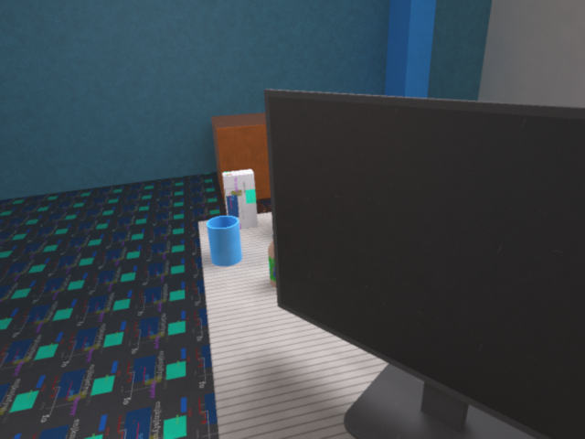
**Question:** How much distance separates the camera from the surface at (x=555, y=368)?
A: 2726 millimeters B: 1460 millimeters C: 419 millimeters D: 782 millimeters
**Answer:** C

**Question:** Now find how far the box at (x=240, y=198) is from the mug at (x=224, y=240).
A: 309 millimeters B: 609 millimeters C: 434 millimeters D: 220 millimeters
**Answer:** D

**Question:** Can you tell how far the box at (x=240, y=198) is from the camera?
A: 1155 millimeters B: 1801 millimeters C: 741 millimeters D: 476 millimeters
**Answer:** A

**Question:** Estimate the distance from the camera to the mug at (x=224, y=240).
A: 1735 millimeters B: 3110 millimeters C: 967 millimeters
**Answer:** C

**Question:** The surface at (x=232, y=201) closer than the surface at (x=394, y=335)?
A: Yes B: No
**Answer:** B

**Question:** Give the 3D distance separating the surface at (x=423, y=361) and the surface at (x=568, y=343).
A: 654 millimeters B: 177 millimeters C: 340 millimeters D: 1257 millimeters
**Answer:** B

